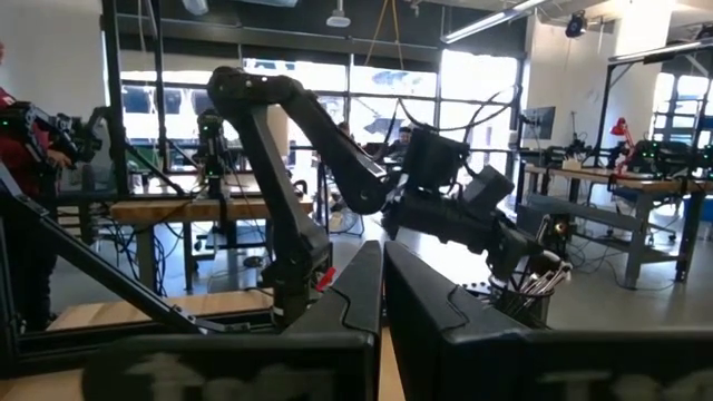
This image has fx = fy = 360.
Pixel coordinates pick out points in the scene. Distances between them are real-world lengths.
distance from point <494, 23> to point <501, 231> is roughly 4.84m
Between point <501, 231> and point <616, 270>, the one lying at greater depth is point <616, 270>.
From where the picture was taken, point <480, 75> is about 4.91m away.
